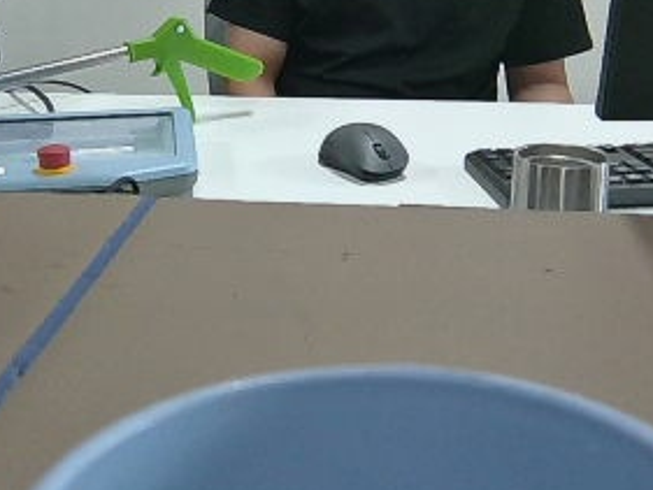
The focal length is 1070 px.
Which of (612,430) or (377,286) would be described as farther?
(377,286)

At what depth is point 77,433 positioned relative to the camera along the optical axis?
391 mm

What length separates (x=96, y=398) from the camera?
1.361 ft

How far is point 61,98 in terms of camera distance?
125.0 centimetres

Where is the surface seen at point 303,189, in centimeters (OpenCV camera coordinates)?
(-2.1, -5.1, 98.1)

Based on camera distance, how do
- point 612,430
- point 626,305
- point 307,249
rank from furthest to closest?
1. point 307,249
2. point 626,305
3. point 612,430

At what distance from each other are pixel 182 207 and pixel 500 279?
0.194 meters

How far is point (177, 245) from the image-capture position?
0.568 metres

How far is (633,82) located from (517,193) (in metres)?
0.104

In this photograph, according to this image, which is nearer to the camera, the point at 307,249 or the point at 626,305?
the point at 626,305

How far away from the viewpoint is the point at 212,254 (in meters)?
0.554

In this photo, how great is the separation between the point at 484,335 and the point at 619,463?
28.3 centimetres

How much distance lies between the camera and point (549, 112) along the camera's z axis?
49.72 inches

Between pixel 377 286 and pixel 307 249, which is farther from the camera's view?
pixel 307 249

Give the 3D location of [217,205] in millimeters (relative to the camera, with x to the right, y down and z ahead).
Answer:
(-64, -23, 625)

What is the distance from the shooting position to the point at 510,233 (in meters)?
0.586

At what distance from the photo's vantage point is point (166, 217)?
1.982ft

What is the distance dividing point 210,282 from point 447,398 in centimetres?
33.0

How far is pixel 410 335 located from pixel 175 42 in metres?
0.755

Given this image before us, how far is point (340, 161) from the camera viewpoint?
3.366 feet

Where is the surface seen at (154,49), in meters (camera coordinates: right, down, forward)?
(-0.188, -0.213, 1.155)

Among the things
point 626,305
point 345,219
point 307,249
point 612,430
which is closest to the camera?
point 612,430

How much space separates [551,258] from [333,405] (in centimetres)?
37.3
